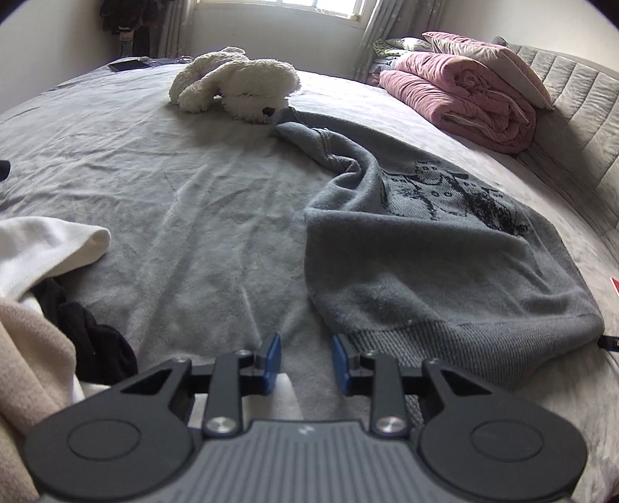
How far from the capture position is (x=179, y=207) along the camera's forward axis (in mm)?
220

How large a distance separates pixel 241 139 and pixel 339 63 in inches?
88.98

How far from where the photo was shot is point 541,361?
0.17 meters

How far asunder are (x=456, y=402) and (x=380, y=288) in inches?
5.07

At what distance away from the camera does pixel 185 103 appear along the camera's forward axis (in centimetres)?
39.7

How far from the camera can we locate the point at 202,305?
0.534ft

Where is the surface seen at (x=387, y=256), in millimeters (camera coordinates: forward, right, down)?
(218, 64, -12)

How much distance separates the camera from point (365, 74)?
1.85 meters

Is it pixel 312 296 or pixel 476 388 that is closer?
pixel 476 388

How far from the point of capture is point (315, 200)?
0.25 m

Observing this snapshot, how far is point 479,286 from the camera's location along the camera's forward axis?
0.23 metres

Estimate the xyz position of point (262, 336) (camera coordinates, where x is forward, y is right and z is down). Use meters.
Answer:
(0.159, -0.024, 0.036)

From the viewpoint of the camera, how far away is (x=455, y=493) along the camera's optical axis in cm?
3.8

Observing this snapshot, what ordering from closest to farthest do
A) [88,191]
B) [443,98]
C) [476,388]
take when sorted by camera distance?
[476,388]
[88,191]
[443,98]

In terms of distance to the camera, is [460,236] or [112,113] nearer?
[460,236]

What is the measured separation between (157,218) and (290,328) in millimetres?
139

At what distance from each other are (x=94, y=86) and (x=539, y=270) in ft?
4.04

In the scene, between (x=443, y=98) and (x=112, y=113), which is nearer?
(x=112, y=113)

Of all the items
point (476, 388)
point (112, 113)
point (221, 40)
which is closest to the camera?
point (476, 388)

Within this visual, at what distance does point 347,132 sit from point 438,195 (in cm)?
16.4

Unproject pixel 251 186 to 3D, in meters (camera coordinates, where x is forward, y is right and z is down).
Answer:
(0.267, -0.052, -0.083)

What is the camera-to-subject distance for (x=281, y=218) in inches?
9.58

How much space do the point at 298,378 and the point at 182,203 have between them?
6.77 inches
